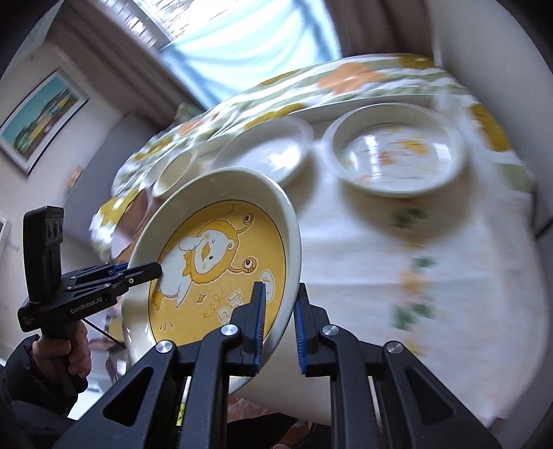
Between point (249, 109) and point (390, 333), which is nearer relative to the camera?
point (390, 333)

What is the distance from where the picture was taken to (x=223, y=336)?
0.07 meters

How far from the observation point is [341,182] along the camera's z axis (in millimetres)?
253

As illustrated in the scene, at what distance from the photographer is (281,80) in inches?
35.89

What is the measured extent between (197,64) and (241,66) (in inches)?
13.42

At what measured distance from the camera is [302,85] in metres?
0.81

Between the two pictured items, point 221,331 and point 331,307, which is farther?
point 331,307

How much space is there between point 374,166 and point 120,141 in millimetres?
1696

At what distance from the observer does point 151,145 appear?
1.24 metres

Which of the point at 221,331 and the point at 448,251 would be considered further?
the point at 448,251

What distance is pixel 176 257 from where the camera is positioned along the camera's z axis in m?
0.20

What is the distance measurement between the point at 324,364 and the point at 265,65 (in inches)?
63.29

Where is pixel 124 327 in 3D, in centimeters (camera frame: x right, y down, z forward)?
(-15.3, 9.2, 15.5)

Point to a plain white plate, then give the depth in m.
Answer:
(266, 152), 0.349 m

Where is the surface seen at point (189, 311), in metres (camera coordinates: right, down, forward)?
(-0.077, 0.066, 0.164)

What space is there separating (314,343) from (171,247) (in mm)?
190

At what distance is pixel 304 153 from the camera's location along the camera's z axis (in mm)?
280

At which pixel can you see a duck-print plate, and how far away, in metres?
(394, 149), 0.240 metres

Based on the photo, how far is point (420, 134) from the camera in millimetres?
228
